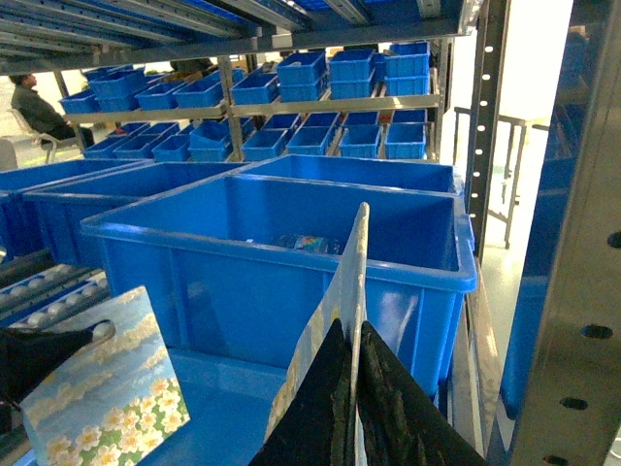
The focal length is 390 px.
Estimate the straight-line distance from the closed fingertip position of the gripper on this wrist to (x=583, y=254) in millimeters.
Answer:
140

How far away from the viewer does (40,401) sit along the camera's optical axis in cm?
30.4

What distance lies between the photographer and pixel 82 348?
1.095ft

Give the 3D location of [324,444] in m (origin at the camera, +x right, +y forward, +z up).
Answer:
(0.001, 0.061, -0.032)

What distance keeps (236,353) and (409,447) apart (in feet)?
1.467

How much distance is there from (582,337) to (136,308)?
36.2 cm

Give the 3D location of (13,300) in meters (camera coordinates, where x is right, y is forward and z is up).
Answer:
(-0.598, 0.750, -0.114)

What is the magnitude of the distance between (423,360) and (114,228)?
38.9 cm

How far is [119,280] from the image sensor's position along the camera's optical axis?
1.628 feet

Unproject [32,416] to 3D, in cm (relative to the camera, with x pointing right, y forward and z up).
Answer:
(-22.4, 30.0, -13.6)

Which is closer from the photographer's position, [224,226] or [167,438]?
[167,438]

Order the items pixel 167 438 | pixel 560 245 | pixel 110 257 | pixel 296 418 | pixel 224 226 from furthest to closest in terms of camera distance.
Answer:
pixel 224 226 → pixel 110 257 → pixel 167 438 → pixel 560 245 → pixel 296 418

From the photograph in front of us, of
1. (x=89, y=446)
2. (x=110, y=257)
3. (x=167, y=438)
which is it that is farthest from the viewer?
(x=110, y=257)

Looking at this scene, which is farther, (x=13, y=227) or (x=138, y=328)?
(x=13, y=227)

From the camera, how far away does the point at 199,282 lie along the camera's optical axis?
456 mm

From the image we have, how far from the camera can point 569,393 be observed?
21.2 centimetres

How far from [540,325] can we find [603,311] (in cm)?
2.8

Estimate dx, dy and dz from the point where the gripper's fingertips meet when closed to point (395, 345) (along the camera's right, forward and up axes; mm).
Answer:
(70, 308, -86)

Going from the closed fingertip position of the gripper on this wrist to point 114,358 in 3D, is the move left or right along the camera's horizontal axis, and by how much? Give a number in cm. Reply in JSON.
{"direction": "left", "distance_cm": 20.0}

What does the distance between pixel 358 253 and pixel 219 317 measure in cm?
39.2

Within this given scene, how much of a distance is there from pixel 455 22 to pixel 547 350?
80.0 cm

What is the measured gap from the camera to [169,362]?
40.2cm

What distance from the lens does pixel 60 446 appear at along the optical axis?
0.316m

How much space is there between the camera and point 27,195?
0.814 metres

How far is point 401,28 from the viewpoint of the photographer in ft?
2.723

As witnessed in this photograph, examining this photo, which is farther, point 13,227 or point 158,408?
point 13,227

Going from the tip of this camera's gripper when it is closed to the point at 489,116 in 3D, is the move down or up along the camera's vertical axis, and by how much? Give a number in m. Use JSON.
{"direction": "up", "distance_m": 0.267}
